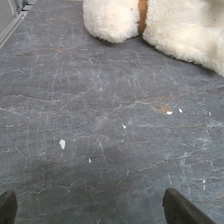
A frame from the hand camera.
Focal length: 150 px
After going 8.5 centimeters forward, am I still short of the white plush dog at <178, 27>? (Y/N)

Y

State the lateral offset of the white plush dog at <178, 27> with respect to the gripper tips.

It's 4.5 inches to the right.

